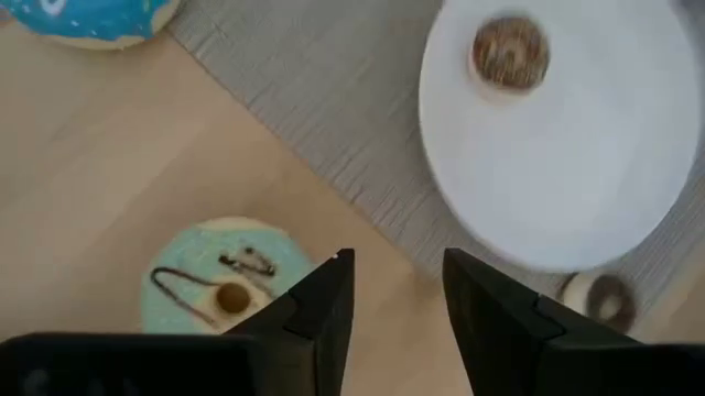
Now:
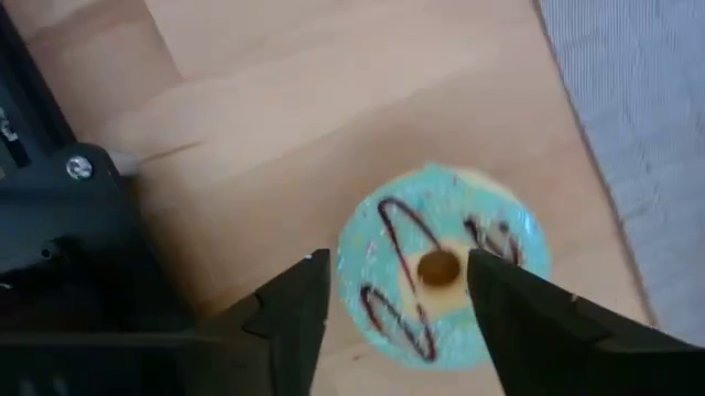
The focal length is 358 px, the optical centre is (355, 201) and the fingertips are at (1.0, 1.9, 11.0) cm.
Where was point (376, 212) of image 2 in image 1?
[151, 284]
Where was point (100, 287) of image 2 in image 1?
out of view
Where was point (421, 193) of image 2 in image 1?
[177, 253]
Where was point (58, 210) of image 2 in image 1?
out of view
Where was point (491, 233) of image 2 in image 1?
[241, 259]
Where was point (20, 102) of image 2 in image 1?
out of view
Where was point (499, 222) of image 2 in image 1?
[244, 248]
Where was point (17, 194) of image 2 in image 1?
out of view
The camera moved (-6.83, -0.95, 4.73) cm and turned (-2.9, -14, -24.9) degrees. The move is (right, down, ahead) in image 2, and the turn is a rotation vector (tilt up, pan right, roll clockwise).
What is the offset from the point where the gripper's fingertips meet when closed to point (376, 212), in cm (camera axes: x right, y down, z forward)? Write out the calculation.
In image 1: (151, 284)
Lens distortion: small
Corrected for the turn = (151, 284) rotated by (2.9, 14, 24.9) degrees = (243, 192)
Shift in x = 243 - 376 = -133 px
Pixels from centre = 243 - 355 = -112 px
Depth = (focal length · move right - pixels from centre · move ahead) / shift = (358 · (-6.83) - (-112) · 4.73) / (-133) = (-2445.14 - (-529.76)) / (-133) = -1915.38 / (-133) = 14.4 cm
Right of the camera = (x - centre x) · depth / focal length = (376 - 355) · 14.4 / 358 = 0.8 cm
Down from the camera = (y - centre y) · depth / focal length = (212 - 201) · 14.4 / 358 = 0.4 cm
From the fingertips = (right, down, depth) - fingertips = (0.8, 0.4, 14.4) - (1.0, 1.9, 11.0) = (-0.2, -1.5, 3.4) cm
Between the fingers? no
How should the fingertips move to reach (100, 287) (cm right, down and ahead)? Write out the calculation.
In image 1: out of view, so can't triangulate
Depth by eye ≈ 14.8 cm
Right of the camera ≈ -10.7 cm
Down from the camera ≈ 3.6 cm
From the fingertips = (right, down, depth) - fingertips = (-10.7, 3.6, 14.8) - (1.0, 1.9, 11.0) = (-11.7, 1.7, 3.8) cm
Between the fingers? no
